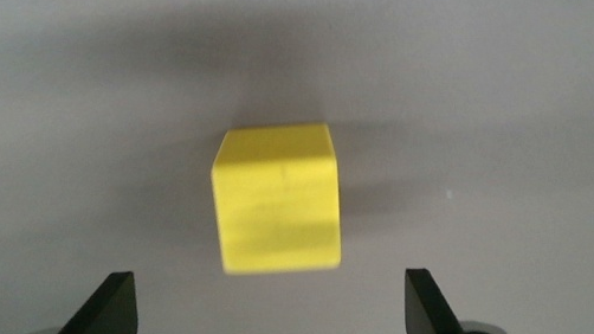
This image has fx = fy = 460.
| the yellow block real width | 0.049 m. |
